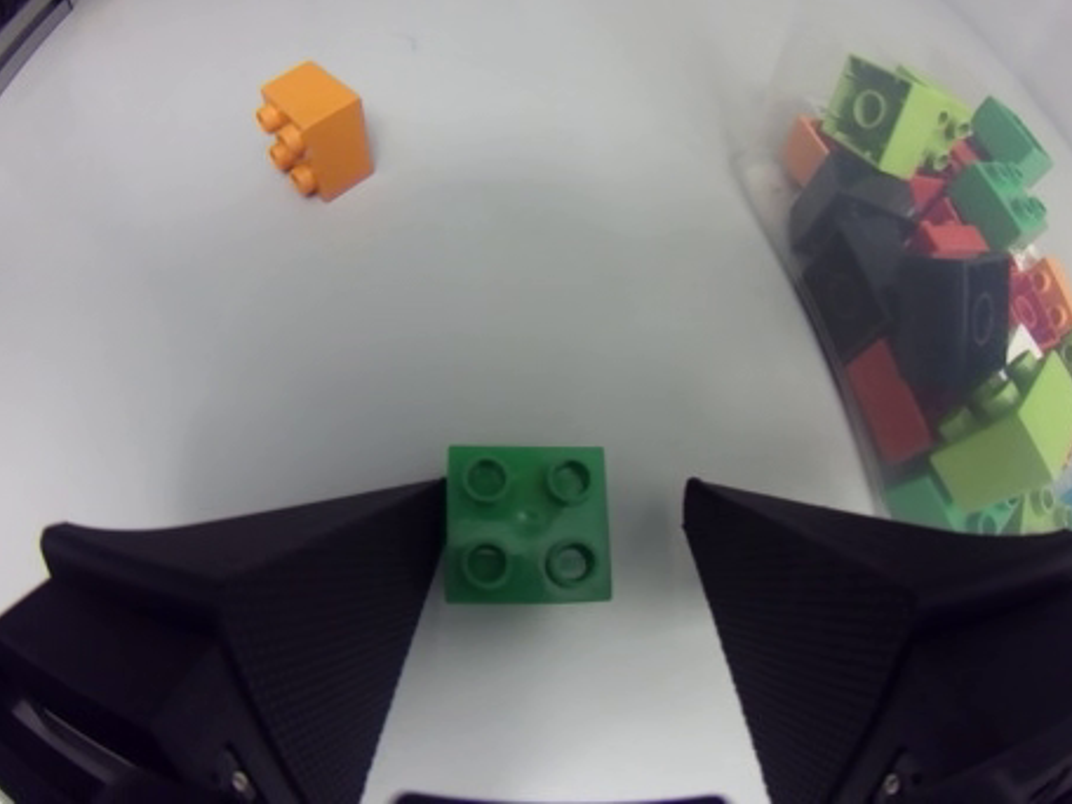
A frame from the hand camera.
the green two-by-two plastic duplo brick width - 31 millimetres
